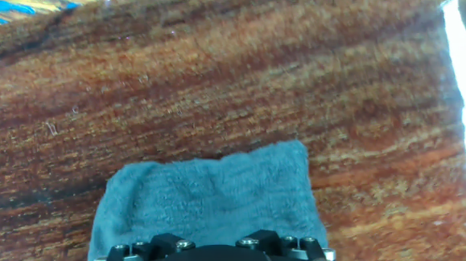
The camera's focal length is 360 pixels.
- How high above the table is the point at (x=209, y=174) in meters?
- 0.021m
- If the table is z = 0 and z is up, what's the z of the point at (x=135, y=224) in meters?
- 0.041m
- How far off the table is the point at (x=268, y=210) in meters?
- 0.027m
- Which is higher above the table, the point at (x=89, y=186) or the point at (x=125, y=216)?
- the point at (x=125, y=216)
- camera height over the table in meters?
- 0.316m
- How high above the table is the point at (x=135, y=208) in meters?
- 0.039m
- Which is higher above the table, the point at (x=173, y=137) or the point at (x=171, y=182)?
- the point at (x=171, y=182)
